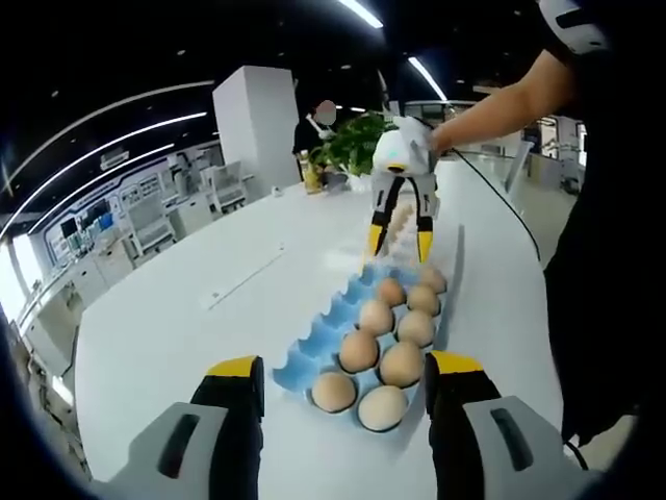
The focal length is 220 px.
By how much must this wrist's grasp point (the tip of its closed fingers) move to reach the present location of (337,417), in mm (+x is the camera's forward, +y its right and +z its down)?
(33, 1, 94)

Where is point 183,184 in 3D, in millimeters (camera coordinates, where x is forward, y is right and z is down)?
(2436, -2210, -977)

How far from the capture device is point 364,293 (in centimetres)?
31.3

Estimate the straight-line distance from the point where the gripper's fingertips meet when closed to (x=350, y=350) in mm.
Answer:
94

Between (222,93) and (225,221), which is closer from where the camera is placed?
(225,221)

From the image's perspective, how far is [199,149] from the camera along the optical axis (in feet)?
13.729

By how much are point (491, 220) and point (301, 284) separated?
0.540 meters

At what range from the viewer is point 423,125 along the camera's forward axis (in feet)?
0.786

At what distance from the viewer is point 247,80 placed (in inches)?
84.51

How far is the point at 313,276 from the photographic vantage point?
40.9cm

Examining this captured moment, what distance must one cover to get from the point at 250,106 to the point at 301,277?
3.032 m

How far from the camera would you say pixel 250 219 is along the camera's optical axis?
81.0 cm

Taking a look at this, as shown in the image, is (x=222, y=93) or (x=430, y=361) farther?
(x=222, y=93)

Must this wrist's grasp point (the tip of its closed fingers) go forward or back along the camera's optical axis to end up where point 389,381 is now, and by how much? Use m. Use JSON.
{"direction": "forward", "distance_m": 0.052}

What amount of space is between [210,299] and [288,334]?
21.0 centimetres

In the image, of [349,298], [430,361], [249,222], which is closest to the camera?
[430,361]

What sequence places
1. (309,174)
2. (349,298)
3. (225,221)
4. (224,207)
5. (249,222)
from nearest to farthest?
(349,298)
(249,222)
(225,221)
(309,174)
(224,207)

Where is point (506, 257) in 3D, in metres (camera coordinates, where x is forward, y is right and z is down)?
(0.360, 0.343, 0.008)

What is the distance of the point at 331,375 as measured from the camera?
0.615 feet

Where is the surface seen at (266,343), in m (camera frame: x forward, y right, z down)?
(0.281, -0.103, 0.125)

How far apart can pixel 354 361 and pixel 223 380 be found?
14.8 centimetres

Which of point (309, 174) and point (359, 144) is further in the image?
point (309, 174)

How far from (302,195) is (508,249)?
87.0cm

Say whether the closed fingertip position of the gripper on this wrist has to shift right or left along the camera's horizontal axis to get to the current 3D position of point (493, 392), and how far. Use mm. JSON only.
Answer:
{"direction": "right", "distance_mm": 65}

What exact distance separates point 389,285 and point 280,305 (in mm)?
182

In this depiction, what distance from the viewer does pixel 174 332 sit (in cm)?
30.4

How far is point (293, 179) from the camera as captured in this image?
124.93 inches
